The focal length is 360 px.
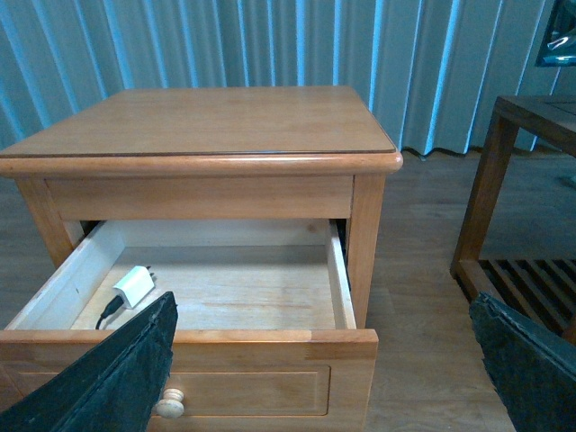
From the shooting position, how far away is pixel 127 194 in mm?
436

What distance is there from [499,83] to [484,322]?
1720mm

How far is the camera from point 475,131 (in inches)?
63.15

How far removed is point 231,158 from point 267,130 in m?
0.098

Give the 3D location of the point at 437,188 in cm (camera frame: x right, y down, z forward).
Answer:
(57.2, -12.2, 137.0)

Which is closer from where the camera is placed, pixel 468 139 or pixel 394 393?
pixel 394 393

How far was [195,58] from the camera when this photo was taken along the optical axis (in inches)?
57.00

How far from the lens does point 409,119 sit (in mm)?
1623

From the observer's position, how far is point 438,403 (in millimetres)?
648

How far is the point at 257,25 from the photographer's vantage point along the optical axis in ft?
4.567

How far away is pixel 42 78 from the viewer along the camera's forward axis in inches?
57.18

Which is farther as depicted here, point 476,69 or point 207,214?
point 476,69

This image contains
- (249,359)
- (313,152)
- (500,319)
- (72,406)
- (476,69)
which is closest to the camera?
(72,406)

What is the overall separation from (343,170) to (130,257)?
0.362m

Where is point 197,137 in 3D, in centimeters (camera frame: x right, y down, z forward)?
(-11.6, -10.6, 45.4)

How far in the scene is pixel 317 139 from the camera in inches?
17.26

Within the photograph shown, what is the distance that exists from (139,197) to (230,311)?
18.4 centimetres

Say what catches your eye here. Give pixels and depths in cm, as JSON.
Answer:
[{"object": "darker wooden table", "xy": [487, 179], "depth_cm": 79.1}, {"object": "pale round knob", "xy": [168, 403], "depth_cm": 31.0}, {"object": "small white charger", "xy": [136, 286], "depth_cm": 46.8}]
